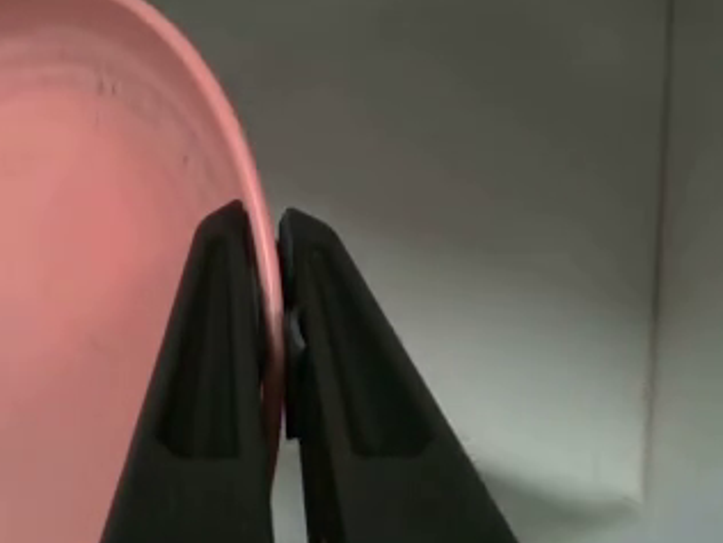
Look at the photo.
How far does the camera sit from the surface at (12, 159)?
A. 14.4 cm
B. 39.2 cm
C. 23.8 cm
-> A. 14.4 cm
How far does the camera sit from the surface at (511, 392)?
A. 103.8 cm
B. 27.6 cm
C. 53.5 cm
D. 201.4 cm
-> B. 27.6 cm
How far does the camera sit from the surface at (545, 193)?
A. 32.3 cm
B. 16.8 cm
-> A. 32.3 cm
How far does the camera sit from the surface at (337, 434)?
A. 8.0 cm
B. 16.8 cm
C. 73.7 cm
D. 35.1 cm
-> A. 8.0 cm
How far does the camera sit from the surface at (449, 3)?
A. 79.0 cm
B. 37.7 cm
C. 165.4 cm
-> B. 37.7 cm
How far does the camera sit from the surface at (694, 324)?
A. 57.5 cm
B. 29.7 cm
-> B. 29.7 cm
